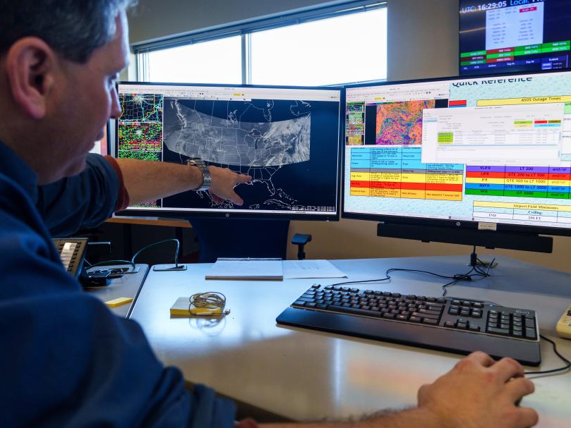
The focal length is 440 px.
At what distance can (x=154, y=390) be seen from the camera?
17.4 inches

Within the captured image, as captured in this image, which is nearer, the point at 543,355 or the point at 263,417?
the point at 263,417

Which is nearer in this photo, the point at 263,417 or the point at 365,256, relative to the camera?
the point at 263,417

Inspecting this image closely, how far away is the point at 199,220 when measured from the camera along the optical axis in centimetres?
201

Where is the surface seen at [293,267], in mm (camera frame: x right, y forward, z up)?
(26, 1396, -170)

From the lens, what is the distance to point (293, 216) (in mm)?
1349

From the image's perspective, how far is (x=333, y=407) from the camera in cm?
60

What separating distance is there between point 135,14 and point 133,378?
2.23 ft

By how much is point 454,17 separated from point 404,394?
7.76 ft

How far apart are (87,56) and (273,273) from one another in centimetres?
85

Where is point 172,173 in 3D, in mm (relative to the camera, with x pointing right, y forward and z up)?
(-334, 1281, 121)

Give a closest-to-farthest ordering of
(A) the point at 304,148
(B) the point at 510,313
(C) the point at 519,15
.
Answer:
(B) the point at 510,313, (A) the point at 304,148, (C) the point at 519,15

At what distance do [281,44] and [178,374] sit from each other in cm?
309

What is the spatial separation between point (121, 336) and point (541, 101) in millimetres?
1097

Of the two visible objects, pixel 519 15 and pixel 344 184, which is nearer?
pixel 344 184

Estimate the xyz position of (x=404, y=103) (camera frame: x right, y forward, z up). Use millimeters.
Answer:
(332, 1241, 309)

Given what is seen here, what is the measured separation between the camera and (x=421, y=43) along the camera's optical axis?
255 cm

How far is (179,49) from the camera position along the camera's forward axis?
147 inches

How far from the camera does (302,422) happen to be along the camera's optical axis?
1.80 feet

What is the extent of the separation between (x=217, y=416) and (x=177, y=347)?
33 cm

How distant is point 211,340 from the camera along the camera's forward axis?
81 cm

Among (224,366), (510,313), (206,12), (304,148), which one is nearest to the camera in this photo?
(224,366)

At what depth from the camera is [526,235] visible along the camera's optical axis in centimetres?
115
